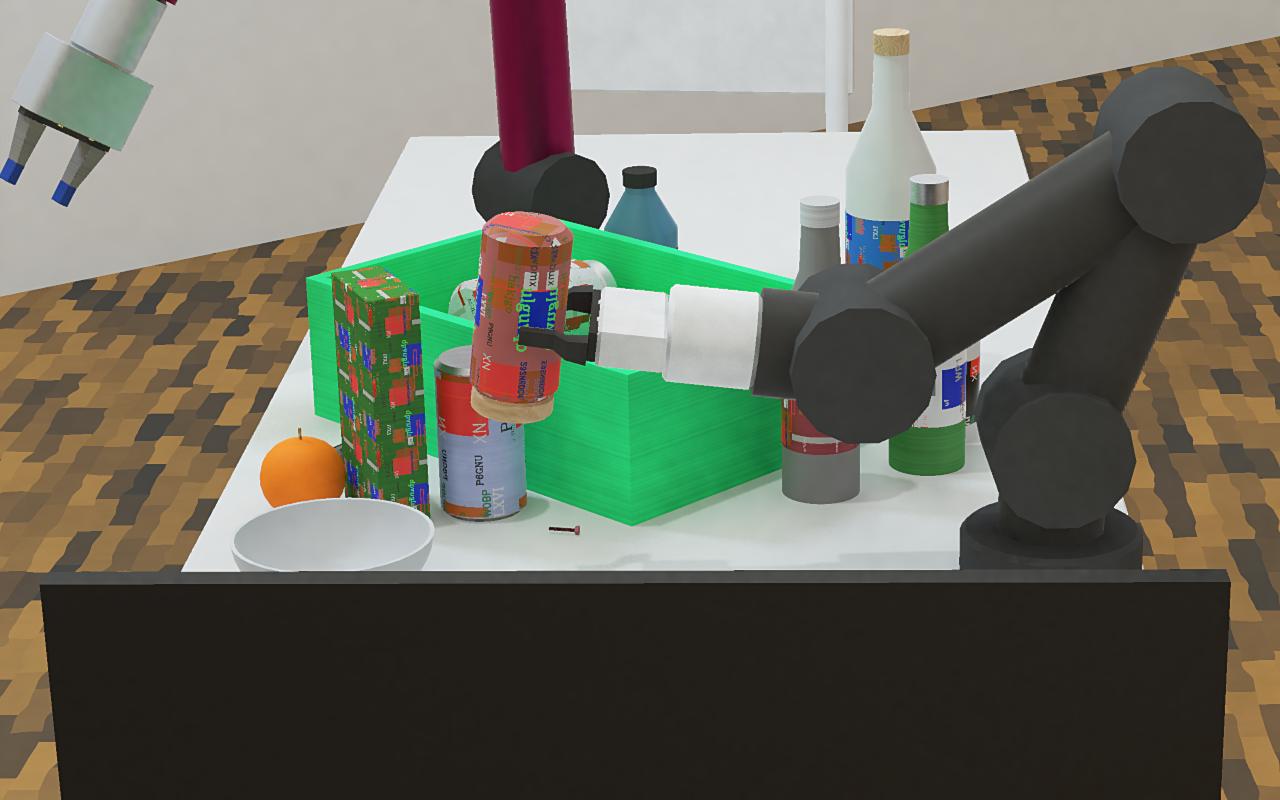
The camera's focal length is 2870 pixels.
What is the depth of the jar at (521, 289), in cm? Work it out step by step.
Actual size ≈ 14.5 cm
Edges: (508, 422), (529, 212)
Apparent size = sqrt((529 - 508)^2 + (422 - 212)^2) = 211 px
Depth = focal length * actual size / apparent size = 2870 * 14.5 / 211 = 197.2 cm
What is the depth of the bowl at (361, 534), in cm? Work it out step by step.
Actual size ≈ 14.3 cm
Edges: (231, 534), (433, 534)
Apparent size = 433 - 231 = 202 px
Depth = focal length * actual size / apparent size = 2870 * 14.3 / 202 = 203.2 cm
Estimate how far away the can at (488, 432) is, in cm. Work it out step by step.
Actual size ≈ 6.5 cm
Edges: (437, 435), (523, 431)
Apparent size = sqrt((523 - 437)^2 + (435 - 431)^2) = 86 px
Depth = focal length * actual size / apparent size = 2870 * 6.5 / 86 = 216.9 cm
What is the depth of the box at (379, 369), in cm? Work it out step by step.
Actual size ≈ 17.6 cm
Edges: (373, 266), (388, 500)
Apparent size = sqrt((388 - 373)^2 + (500 - 266)^2) = 234 px
Depth = focal length * actual size / apparent size = 2870 * 17.6 / 234 = 215.9 cm
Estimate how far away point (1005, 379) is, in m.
2.020
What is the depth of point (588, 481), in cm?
217.5
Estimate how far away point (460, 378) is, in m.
2.129
